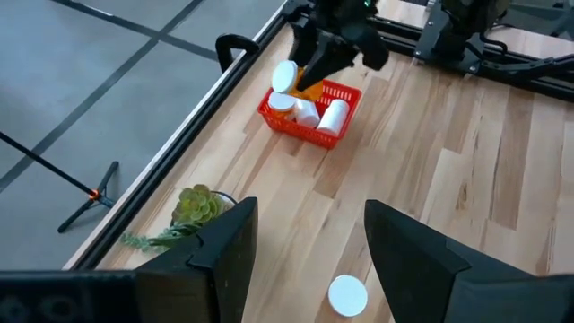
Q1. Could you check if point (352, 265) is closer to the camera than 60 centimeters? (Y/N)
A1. Y

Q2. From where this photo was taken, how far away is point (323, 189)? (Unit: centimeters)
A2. The camera is 48 centimeters from point (323, 189).

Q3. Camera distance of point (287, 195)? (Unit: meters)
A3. That's 0.47 meters.

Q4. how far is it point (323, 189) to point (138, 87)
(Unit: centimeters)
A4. Around 170 centimeters.

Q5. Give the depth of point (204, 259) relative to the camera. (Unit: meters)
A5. I'd estimate 0.06 meters.

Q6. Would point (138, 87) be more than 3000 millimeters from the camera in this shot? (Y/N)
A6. N

